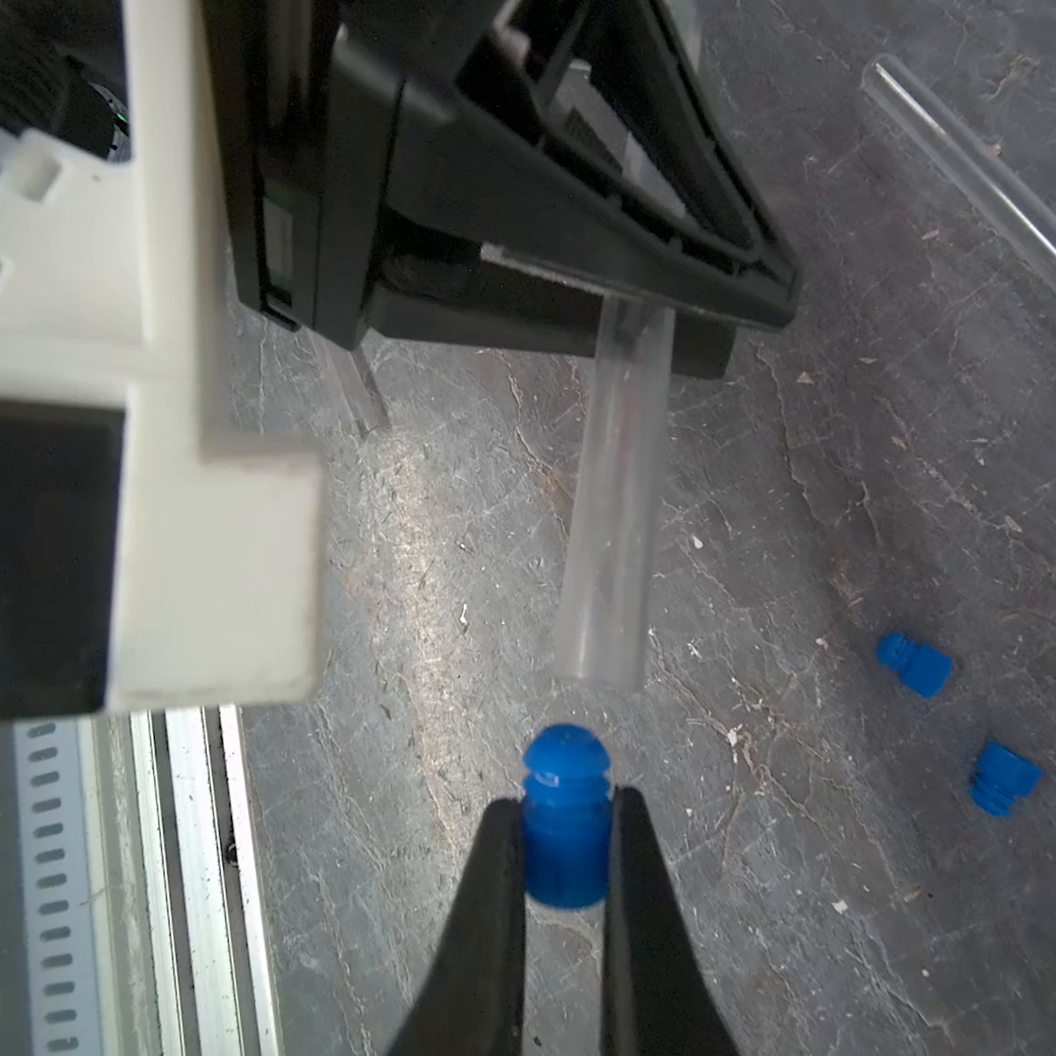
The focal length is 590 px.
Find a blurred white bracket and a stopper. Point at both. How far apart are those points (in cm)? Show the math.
Blurred white bracket: pixel (154, 365), depth ≈ 5.9 cm
Stopper: pixel (566, 849), depth ≈ 8.7 cm
Gap across the image ≈ 7.3 cm
Depth gap = 8.7 - 5.9 = 2.8 cm
Distance = √(gap across the image² + depth gap²) = √(7.3² + 2.8²) = 7.8 cm
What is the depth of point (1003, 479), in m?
0.222
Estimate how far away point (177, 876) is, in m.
0.274
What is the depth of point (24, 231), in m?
0.068
